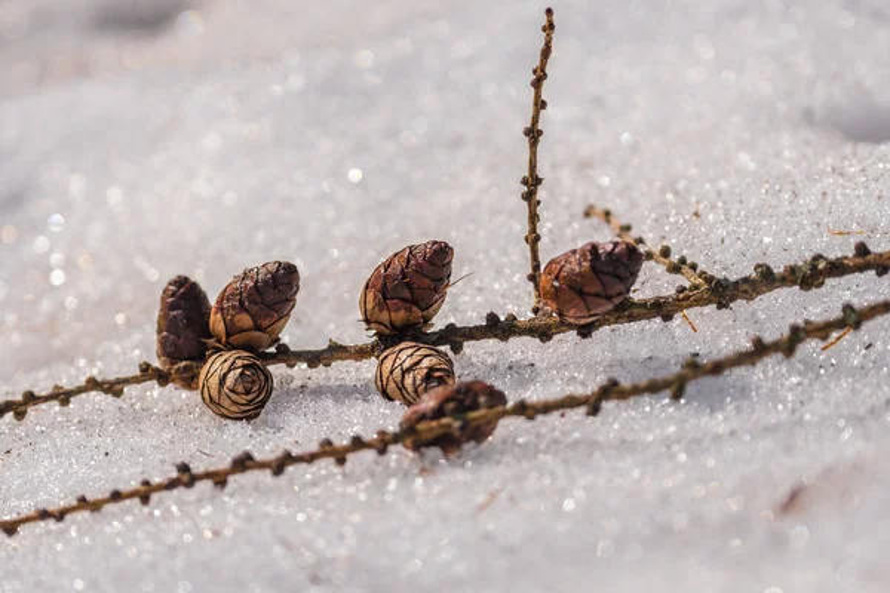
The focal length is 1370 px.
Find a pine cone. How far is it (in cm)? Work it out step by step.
Location: (589, 280)
Endpoints: (543, 304), (641, 252)
Apparent span = sqrt((641 - 543)^2 + (304 - 252)^2) = 111 px
Real span ≈ 2.3 cm
Distance from the camera = focal length * real span / apparent span = 1370 * 2.3 / 111 = 28.4 cm
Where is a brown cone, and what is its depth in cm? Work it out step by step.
Location: (453, 408)
Endpoints: (404, 442), (503, 393)
Apparent span = sqrt((503 - 404)^2 + (442 - 393)^2) = 110 px
Real span ≈ 2.3 cm
Distance from the camera = focal length * real span / apparent span = 1370 * 2.3 / 110 = 28.6 cm
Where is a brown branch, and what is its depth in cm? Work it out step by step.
Location: (533, 157)
Endpoints: (533, 312), (548, 9)
Apparent span = sqrt((548 - 533)^2 + (312 - 9)^2) = 303 px
Real span ≈ 6.7 cm
Distance from the camera = focal length * real span / apparent span = 1370 * 6.7 / 303 = 30.3 cm
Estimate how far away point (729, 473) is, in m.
0.269
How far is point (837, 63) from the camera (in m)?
0.402
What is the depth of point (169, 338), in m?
0.322
